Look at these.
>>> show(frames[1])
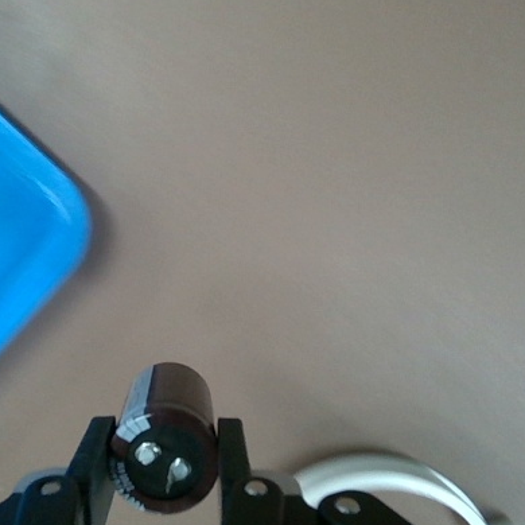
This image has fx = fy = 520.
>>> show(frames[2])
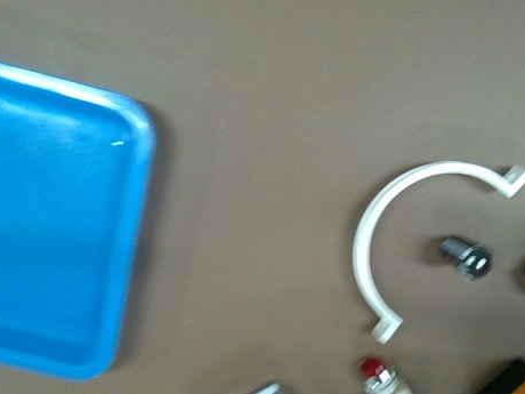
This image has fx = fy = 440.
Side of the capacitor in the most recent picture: right.
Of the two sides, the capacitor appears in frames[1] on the left.
